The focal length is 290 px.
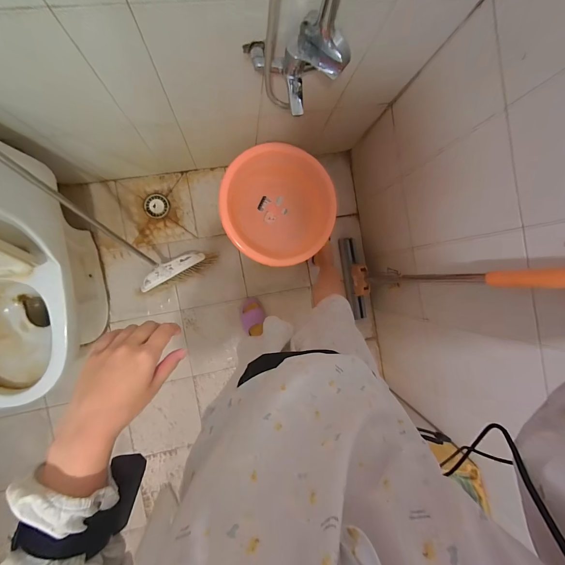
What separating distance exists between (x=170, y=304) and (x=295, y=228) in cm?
62.7

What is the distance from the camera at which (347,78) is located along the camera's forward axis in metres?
0.80

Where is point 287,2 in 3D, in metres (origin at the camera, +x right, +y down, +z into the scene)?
(0.010, -0.529, 0.554)

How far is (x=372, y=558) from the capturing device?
0.18 m

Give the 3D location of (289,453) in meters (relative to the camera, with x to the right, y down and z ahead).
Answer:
(0.006, 0.159, 0.274)

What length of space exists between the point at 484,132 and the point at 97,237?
1.30 m

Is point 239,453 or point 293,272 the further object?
point 293,272

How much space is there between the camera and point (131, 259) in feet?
3.88

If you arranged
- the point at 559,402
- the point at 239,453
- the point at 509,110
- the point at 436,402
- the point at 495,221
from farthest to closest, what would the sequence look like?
the point at 436,402 > the point at 495,221 > the point at 509,110 > the point at 559,402 > the point at 239,453

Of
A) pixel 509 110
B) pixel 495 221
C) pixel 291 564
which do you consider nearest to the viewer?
pixel 291 564

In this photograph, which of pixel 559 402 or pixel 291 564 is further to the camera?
pixel 559 402

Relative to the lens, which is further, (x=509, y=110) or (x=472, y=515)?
(x=509, y=110)

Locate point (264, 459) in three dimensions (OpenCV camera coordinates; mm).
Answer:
(-16, 157, 259)

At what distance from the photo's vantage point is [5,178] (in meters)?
0.92

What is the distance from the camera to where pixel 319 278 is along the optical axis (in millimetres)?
1012

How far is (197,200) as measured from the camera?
1.23 meters

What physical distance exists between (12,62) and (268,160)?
60.6 cm

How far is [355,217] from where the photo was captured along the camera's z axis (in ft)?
4.35

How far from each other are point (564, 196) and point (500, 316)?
0.928 feet

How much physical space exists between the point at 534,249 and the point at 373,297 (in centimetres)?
74.5

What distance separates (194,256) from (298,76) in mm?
734

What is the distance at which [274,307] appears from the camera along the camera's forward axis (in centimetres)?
128.8

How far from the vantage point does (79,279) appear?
1.14 metres
